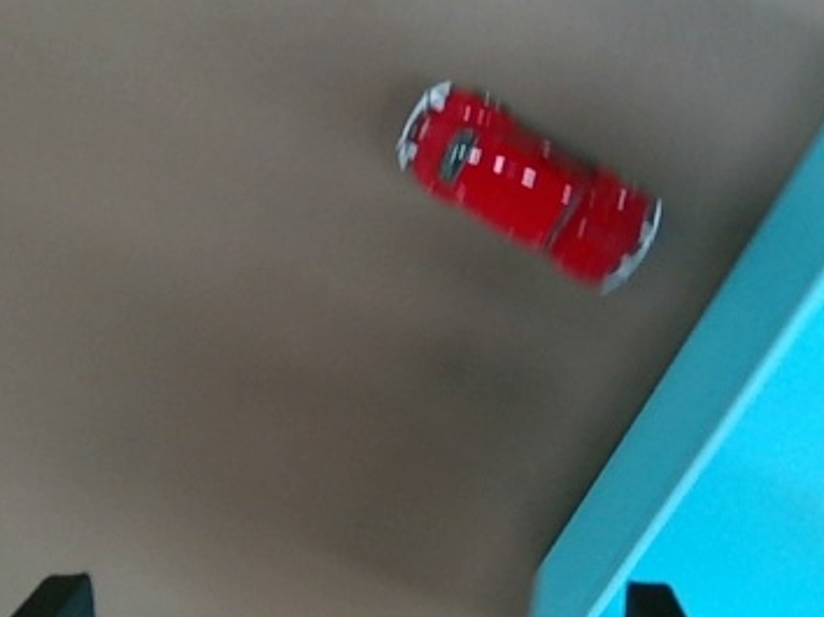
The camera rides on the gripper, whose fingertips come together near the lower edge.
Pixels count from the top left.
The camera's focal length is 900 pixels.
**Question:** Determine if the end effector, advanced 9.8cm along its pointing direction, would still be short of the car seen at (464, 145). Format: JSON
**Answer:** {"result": true}

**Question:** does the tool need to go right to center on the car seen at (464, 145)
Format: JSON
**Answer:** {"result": true}

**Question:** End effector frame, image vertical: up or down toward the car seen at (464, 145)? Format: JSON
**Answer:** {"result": "up"}

